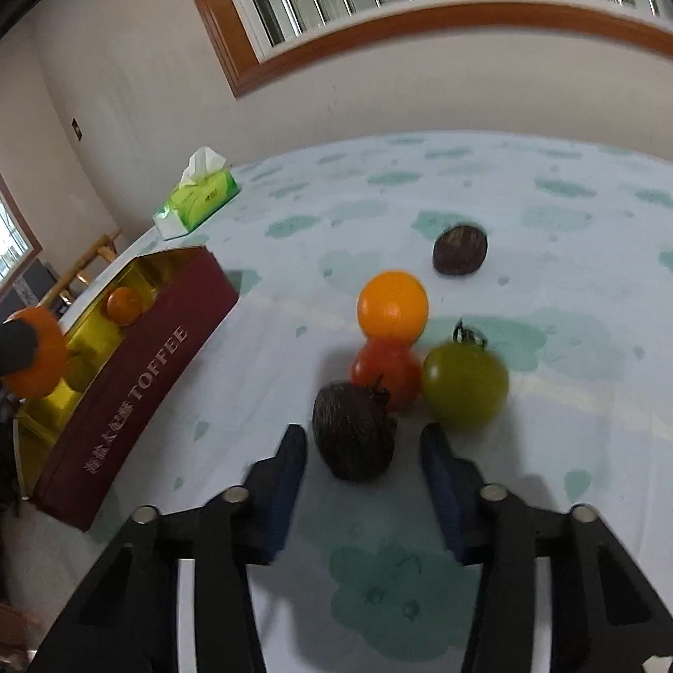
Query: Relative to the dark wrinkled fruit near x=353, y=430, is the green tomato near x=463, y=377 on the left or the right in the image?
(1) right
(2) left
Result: 1
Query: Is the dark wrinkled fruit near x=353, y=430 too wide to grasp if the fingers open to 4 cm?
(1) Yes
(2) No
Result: 2
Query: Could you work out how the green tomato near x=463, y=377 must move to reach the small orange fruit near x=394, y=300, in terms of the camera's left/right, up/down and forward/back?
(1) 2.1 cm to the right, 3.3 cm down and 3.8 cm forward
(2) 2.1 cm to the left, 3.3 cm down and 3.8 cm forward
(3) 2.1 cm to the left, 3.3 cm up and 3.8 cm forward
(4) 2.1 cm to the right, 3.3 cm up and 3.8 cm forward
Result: 3
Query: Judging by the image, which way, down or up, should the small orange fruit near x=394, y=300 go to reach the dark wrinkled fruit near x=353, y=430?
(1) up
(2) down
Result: 2
